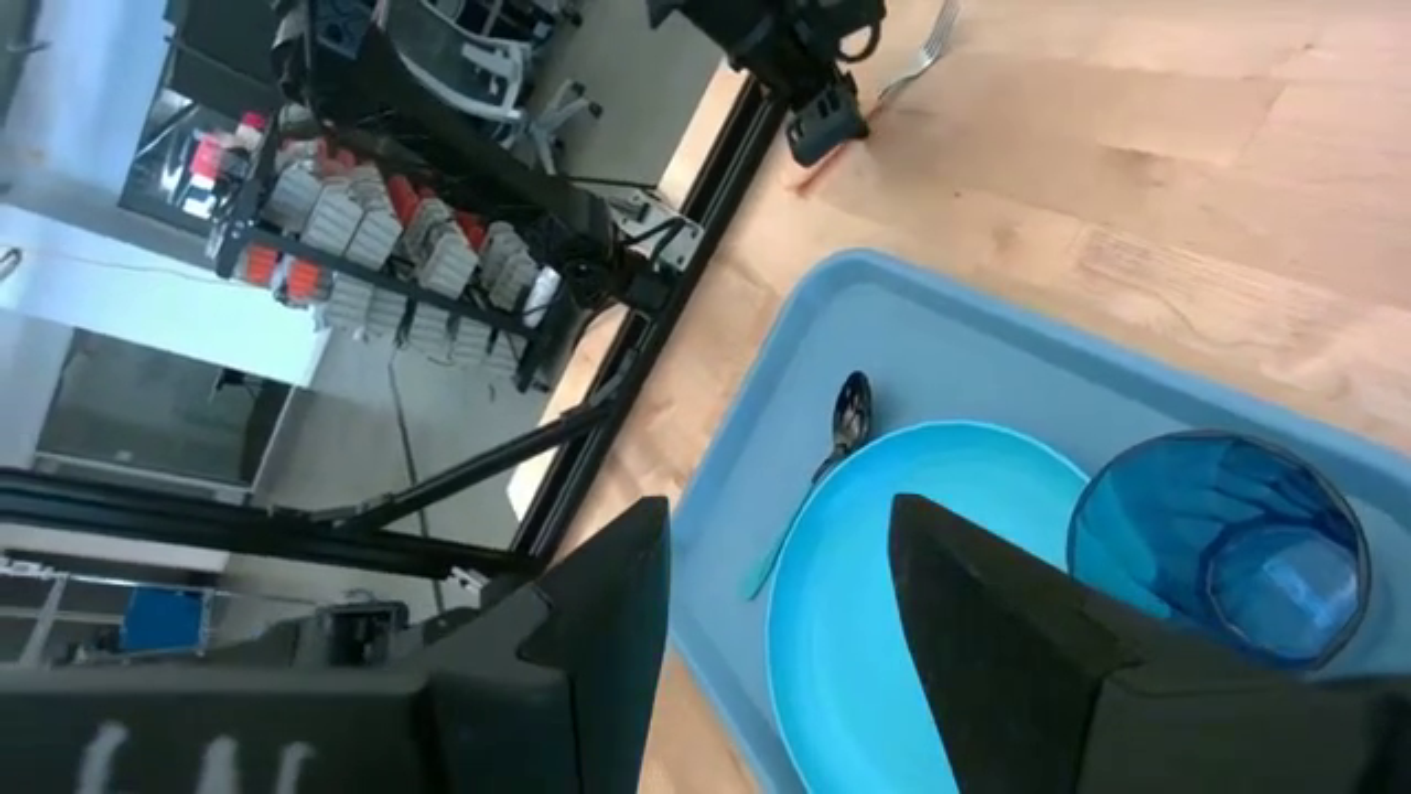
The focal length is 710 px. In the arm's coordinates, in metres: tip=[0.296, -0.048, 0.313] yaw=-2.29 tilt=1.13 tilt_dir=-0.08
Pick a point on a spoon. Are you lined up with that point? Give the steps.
Spoon: at (854, 395)
Where the gripper would land, going straight down: (1345, 661)
Gap right in the picture ≈ -0.214 m
Gap up in the picture ≈ 0.196 m
Picture right, in the arm's axes = (cos(yaw), sin(yaw)) = (cos(-2.29), sin(-2.29)) = (-0.659, -0.752)
Picture up, in the arm's axes = (-sin(yaw), cos(yaw)) = (0.752, -0.659)
Move = gap right × picture right + gap up × picture up = -0.214 × (-0.659, -0.752) + 0.196 × (0.752, -0.659) = (0.288, 0.032) m
New position = tip + move = (0.296, -0.048) + (0.288, 0.032) = (0.584, -0.016) m
Distance to move = √(0.288² + 0.032²) = 0.290 m
Lined up (within 0.02 m)? 0.290 ≥ 0.02, so no
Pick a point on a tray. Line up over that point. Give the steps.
Tray: at (962, 356)
Where the gripper would land, going straight down: (1345, 661)
Gap right in the picture ≈ -0.139 m
Gap up in the picture ≈ 0.203 m
Picture right, in the arm's axes = (cos(yaw), sin(yaw)) = (cos(-2.29), sin(-2.29)) = (-0.659, -0.752)
Picture up, in the arm's axes = (-sin(yaw), cos(yaw)) = (0.752, -0.659)
Move = gap right × picture right + gap up × picture up = -0.139 × (-0.659, -0.752) + 0.203 × (0.752, -0.659) = (0.244, -0.029) m
New position = tip + move = (0.296, -0.048) + (0.244, -0.029) = (0.540, -0.077) m
Distance to move = √(0.244² + (-0.029)²) = 0.246 m
Lined up already (within 0.02 m)? 0.246 ≥ 0.02, so no
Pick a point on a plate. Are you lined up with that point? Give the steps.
Plate: at (860, 735)
Where the gripper would land, going straight down: (1345, 661)
Gap right in the picture ≈ -0.246 m
Gap up in the picture ≈ -0.024 m
Picture right, in the arm's axes = (cos(yaw), sin(yaw)) = (cos(-2.29), sin(-2.29)) = (-0.659, -0.752)
Picture up, in the arm's axes = (-sin(yaw), cos(yaw)) = (0.752, -0.659)
Move = gap right × picture right + gap up × picture up = -0.246 × (-0.659, -0.752) + (-0.024) × (0.752, -0.659) = (0.144, 0.201) m
New position = tip + move = (0.296, -0.048) + (0.144, 0.201) = (0.440, 0.153) m
Distance to move = √(0.144² + 0.201²) = 0.247 m
Lined up (within 0.02 m)? 0.247 ≥ 0.02, so no
